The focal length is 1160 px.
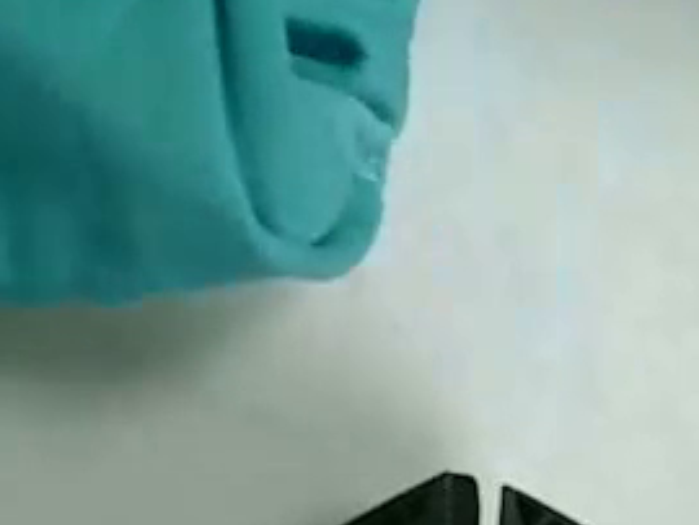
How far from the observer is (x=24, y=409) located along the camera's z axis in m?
0.132

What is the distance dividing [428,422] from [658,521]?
0.030 meters

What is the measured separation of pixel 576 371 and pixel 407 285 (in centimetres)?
2.2

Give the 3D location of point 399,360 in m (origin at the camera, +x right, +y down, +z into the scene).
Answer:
(0.006, 0.011, 0.134)

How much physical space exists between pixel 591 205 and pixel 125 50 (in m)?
0.056

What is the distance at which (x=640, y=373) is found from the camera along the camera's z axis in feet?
0.442

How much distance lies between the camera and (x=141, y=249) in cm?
11.3

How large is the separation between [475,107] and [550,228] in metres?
0.017

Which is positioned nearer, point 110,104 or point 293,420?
point 110,104

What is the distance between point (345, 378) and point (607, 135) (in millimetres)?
42

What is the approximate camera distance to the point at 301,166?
114 mm

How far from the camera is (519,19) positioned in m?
0.138

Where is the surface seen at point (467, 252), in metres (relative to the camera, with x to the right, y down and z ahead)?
(0.014, -0.001, 0.135)

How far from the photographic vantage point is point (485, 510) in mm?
132

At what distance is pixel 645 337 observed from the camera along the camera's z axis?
0.443ft

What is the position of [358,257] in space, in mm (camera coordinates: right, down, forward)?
(1, -1, 122)

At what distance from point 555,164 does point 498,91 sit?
0.035ft

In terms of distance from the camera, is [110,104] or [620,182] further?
[620,182]

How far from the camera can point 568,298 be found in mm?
135

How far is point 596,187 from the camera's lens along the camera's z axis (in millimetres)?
136
